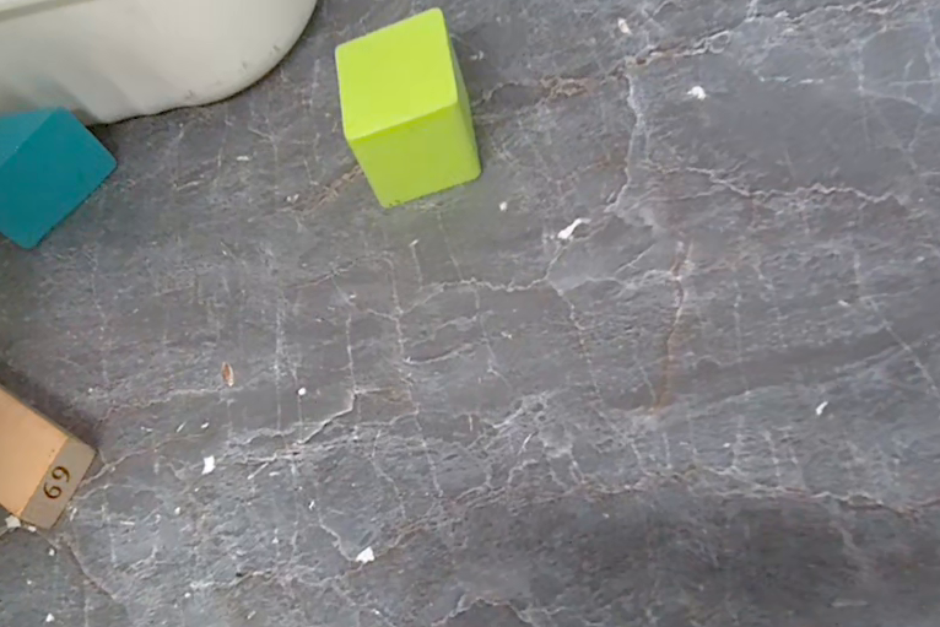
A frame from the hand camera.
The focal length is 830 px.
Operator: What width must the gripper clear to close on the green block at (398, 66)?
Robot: 3.2 cm.
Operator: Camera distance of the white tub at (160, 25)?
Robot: 22.6 cm.
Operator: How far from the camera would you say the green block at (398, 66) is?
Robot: 21.1 cm.
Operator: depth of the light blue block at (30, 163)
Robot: 25.2 cm.
